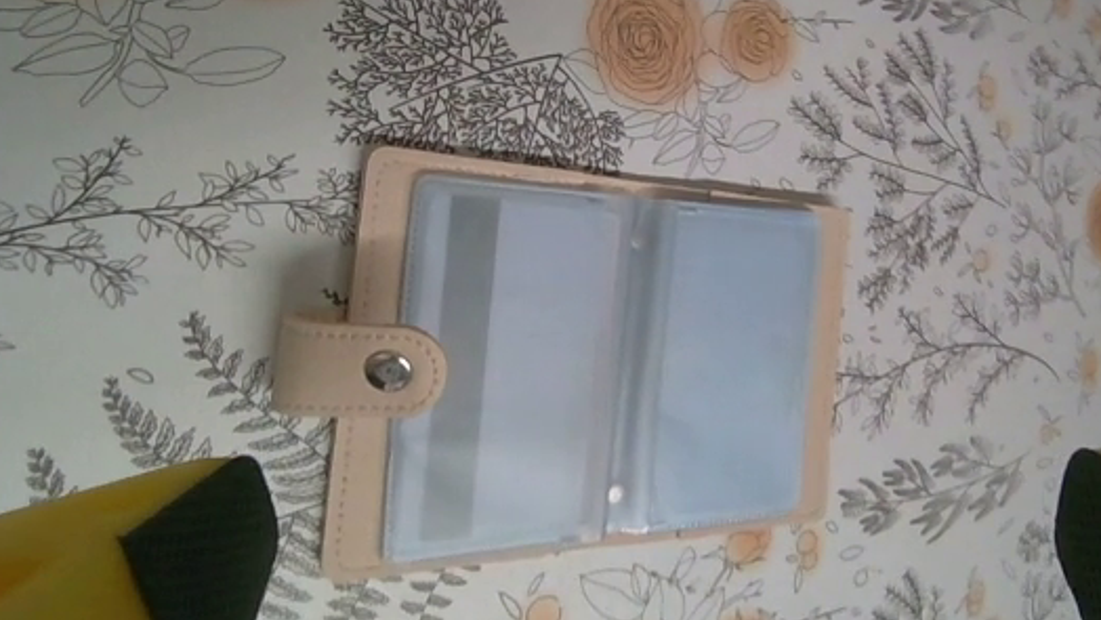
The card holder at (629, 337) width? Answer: Approx. 10.0 cm
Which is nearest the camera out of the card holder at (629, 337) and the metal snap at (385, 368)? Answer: The metal snap
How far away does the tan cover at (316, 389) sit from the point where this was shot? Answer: Approx. 17.4 cm
